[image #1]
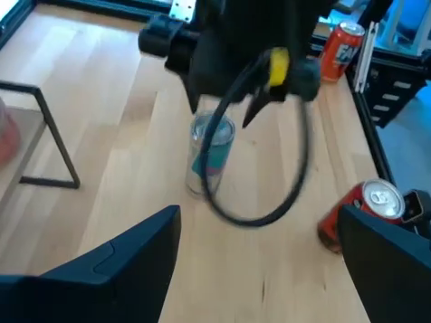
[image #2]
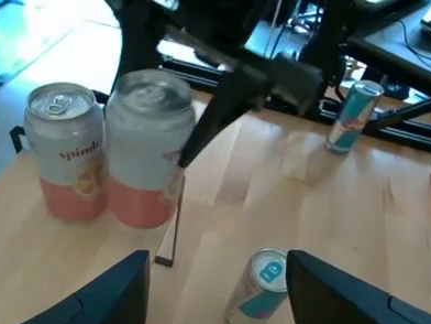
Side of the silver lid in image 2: left.
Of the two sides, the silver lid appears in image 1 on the right.
